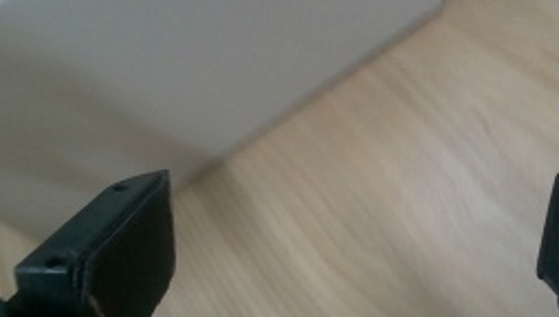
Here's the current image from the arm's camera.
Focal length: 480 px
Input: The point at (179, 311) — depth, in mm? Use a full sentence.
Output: From where the picture was taken, the point at (179, 311) is about 247mm away.
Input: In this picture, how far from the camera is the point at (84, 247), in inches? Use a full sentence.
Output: Looking through the camera, the point at (84, 247) is about 2.7in away.
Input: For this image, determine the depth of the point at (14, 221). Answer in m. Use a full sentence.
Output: The point at (14, 221) has a depth from the camera of 0.244m.
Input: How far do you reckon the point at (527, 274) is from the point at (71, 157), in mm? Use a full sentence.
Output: The segment joining the point at (527, 274) and the point at (71, 157) has a length of 222mm.
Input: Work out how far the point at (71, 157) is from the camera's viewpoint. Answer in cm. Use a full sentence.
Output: The point at (71, 157) is at a depth of 23.8cm.
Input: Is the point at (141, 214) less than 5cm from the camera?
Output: no
